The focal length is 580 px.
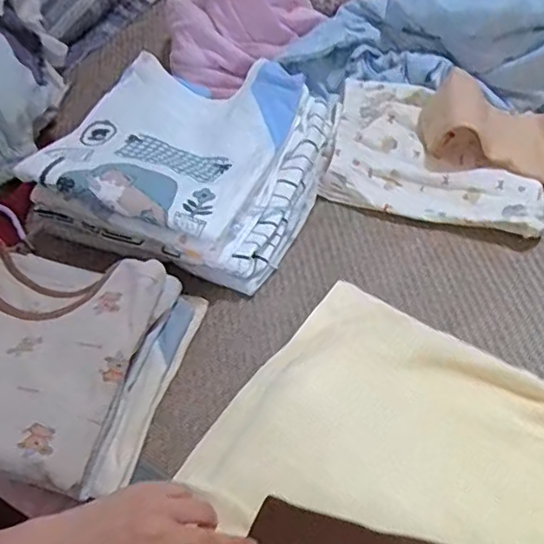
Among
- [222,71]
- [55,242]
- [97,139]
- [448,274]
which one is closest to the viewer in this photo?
[448,274]

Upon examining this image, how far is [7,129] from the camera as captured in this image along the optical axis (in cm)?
73.7

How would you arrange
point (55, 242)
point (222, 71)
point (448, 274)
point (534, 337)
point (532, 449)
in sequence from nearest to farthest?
1. point (532, 449)
2. point (534, 337)
3. point (448, 274)
4. point (55, 242)
5. point (222, 71)

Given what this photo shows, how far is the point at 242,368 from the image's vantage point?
543 mm

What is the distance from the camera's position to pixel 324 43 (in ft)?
2.434

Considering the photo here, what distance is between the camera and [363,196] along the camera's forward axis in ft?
2.169

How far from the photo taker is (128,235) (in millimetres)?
620

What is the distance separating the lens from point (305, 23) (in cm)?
79.4

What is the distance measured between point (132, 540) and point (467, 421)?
287 mm

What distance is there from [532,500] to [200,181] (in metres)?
0.422

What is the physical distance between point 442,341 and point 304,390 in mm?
135

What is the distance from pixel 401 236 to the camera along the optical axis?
63.9 cm

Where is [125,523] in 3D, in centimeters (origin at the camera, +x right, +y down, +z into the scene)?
(-10.3, 17.9, 39.7)

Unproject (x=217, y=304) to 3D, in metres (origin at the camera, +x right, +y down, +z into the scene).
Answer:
(-0.054, 0.036, 0.595)

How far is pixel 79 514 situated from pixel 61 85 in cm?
73.2

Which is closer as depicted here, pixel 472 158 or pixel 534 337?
pixel 534 337

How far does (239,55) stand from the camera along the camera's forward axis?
30.98 inches

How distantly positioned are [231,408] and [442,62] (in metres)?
0.475

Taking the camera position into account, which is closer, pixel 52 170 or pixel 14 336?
pixel 14 336

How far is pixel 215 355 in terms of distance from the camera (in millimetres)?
560

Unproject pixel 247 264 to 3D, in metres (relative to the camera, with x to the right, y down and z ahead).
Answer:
(-0.023, -0.005, 0.577)

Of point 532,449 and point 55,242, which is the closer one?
point 532,449

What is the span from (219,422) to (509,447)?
0.825 feet
